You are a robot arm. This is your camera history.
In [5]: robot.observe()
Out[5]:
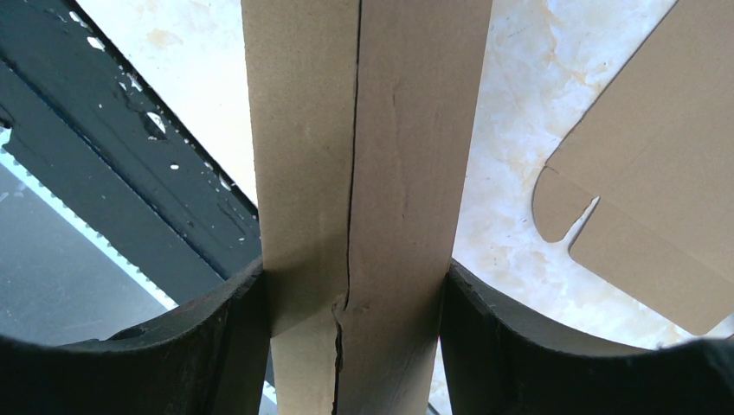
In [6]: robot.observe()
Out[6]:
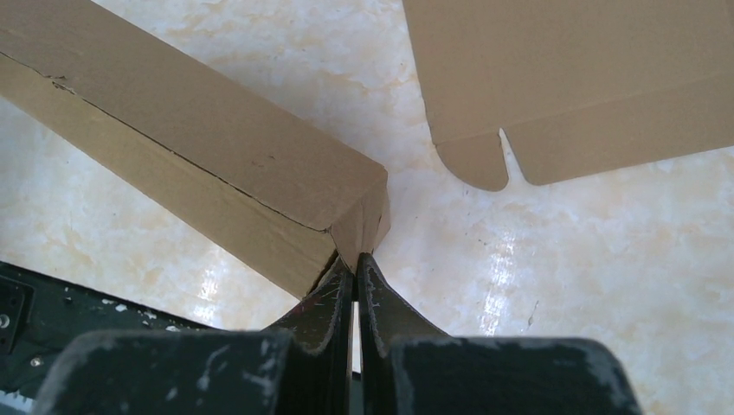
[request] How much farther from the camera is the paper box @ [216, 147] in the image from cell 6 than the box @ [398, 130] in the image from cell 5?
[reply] 2.1 inches
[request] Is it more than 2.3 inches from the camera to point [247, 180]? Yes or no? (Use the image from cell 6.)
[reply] yes
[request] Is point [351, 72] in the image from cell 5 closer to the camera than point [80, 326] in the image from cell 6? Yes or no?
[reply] yes
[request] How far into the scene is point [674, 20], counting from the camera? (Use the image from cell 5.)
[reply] 10.1 inches
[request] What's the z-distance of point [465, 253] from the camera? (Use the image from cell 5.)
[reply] 13.1 inches
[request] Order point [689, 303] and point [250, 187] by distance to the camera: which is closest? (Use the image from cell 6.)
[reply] point [250, 187]
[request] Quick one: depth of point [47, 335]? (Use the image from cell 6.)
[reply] 14.6 inches
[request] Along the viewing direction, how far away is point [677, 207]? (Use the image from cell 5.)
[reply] 12.4 inches
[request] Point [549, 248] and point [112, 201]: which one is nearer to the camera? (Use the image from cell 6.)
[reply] point [549, 248]
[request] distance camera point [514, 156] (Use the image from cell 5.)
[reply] 11.7 inches
